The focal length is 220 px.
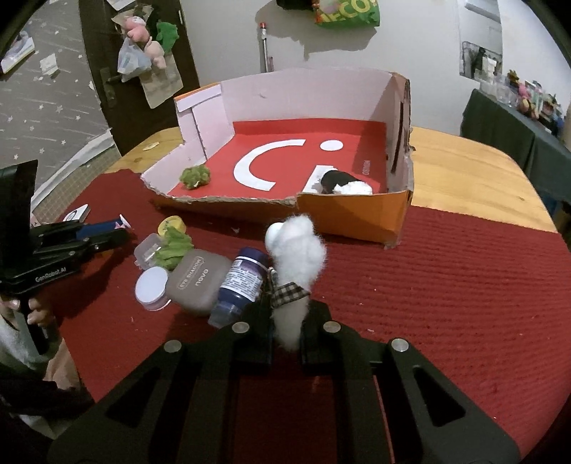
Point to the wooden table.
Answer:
(482,178)

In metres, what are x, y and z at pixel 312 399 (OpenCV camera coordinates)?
(0.016, 0.093, 0.095)

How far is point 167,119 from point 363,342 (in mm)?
1597

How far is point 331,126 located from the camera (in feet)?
0.991

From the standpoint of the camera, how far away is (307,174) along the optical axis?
0.792 feet

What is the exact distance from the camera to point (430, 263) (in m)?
0.141

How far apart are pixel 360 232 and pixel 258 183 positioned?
133 mm

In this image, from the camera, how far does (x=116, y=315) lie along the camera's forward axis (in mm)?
145

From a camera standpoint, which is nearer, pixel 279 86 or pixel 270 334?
pixel 270 334

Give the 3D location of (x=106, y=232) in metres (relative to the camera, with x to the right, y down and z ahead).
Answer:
(-0.173, 0.001, 0.163)

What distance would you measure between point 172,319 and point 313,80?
0.333 m

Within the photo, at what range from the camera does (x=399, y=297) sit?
12.9cm

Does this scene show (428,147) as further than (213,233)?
Yes

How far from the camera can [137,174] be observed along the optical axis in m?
0.335

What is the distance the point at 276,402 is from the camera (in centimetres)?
9.6

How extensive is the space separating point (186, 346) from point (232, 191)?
0.193 meters

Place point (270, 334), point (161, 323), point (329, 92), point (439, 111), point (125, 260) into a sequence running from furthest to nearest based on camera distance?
1. point (439, 111)
2. point (329, 92)
3. point (125, 260)
4. point (161, 323)
5. point (270, 334)

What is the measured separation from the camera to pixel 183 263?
0.154m
